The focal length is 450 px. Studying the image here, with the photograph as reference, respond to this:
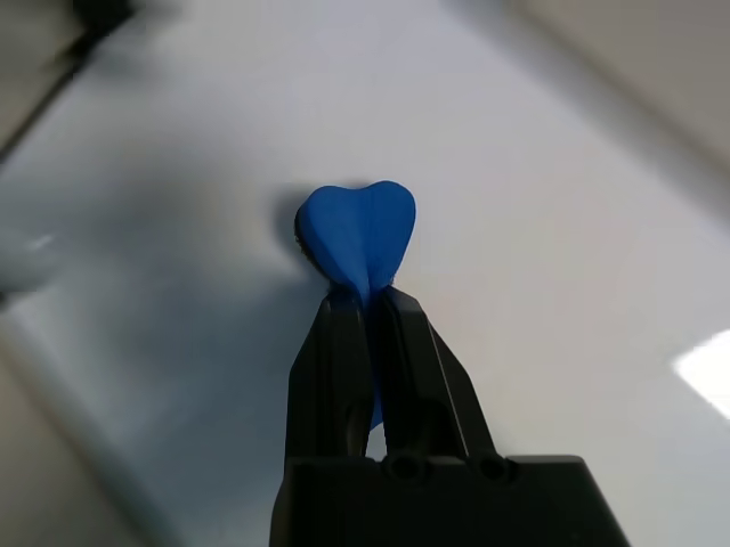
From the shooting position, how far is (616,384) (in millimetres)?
160

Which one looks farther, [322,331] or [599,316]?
[599,316]

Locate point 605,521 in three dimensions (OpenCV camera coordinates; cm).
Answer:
(3.4, 3.5, 6.2)

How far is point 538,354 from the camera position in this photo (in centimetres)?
16.3

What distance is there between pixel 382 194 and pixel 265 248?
5.4 cm

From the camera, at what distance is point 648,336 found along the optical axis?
160 mm

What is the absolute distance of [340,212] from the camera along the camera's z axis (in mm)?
141

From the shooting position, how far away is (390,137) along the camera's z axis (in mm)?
172

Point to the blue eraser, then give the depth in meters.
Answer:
[359,233], 0.138 meters

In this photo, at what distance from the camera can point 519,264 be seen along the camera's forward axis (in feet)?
0.542

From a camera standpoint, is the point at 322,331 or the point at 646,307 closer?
the point at 322,331

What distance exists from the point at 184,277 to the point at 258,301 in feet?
0.103

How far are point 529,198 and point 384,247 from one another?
66 mm

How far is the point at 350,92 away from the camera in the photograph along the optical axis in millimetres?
173

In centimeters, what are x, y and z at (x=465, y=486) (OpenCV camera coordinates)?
(1.6, 3.1, 6.5)

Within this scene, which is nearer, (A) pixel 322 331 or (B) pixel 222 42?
(A) pixel 322 331

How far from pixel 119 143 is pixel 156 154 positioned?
1.7 centimetres

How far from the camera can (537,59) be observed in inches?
6.64
